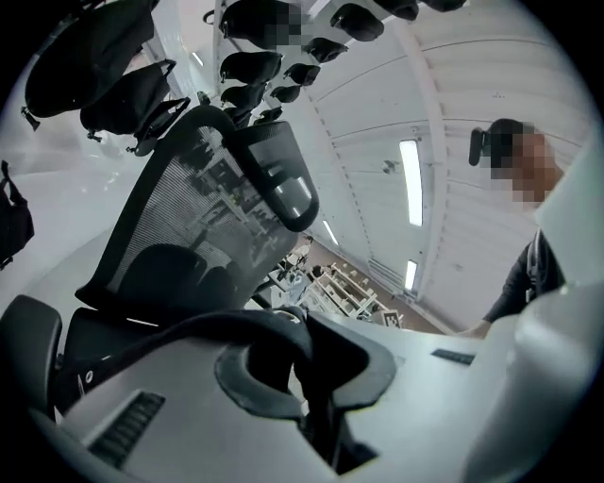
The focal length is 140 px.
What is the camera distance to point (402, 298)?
3.694 metres

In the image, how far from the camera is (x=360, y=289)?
14.172 feet

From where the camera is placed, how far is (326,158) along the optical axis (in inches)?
117.95

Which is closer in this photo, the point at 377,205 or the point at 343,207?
the point at 377,205

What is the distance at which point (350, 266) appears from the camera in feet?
17.384

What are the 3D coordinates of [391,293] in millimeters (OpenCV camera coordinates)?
(2864, 1667, 3955)

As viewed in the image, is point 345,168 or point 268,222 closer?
point 268,222

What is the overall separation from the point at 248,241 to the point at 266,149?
258 mm

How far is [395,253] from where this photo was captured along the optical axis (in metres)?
3.368

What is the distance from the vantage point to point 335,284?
4899 millimetres

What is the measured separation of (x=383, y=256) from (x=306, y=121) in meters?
4.110

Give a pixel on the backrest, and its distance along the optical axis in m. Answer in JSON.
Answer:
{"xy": [189, 226], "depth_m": 0.266}

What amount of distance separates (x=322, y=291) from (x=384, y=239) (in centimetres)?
277.4

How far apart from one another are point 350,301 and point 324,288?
42.01 inches

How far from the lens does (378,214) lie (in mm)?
3001

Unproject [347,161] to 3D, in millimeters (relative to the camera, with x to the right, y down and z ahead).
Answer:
(945, -1634, 2603)

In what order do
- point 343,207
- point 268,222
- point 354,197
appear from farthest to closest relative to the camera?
point 343,207 → point 354,197 → point 268,222

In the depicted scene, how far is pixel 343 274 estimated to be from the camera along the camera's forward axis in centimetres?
498.1
